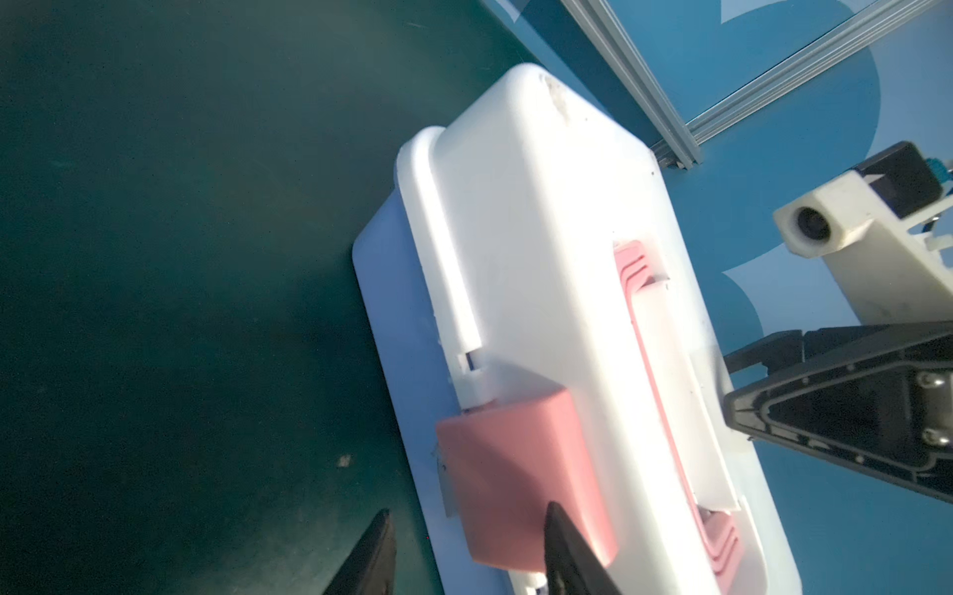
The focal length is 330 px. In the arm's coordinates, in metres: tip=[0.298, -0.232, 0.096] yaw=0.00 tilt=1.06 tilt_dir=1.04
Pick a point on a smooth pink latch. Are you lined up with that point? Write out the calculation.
Smooth pink latch: at (515, 464)
Going straight down, the gripper lands at: (344, 493)
Offset right in the image ~ 0.008 m
Offset up in the image ~ 0.011 m
Image right, in the arm's axes = (cos(yaw), sin(yaw)) = (cos(0.00), sin(0.00)) = (1.000, 0.000)
Image up, in the arm's axes = (-sin(yaw), cos(yaw)) = (0.000, 1.000)
Move = offset right * image right + offset up * image up = 0.008 * (1.000, 0.000) + 0.011 * (0.000, 1.000) = (0.008, 0.011) m
New position = tip + move = (0.298, -0.232) + (0.008, 0.011) = (0.306, -0.221) m
Distance to move = sqrt(0.008**2 + 0.011**2) = 0.014 m
Lined up (within 0.02 m)? 0.014 < 0.02, so yes
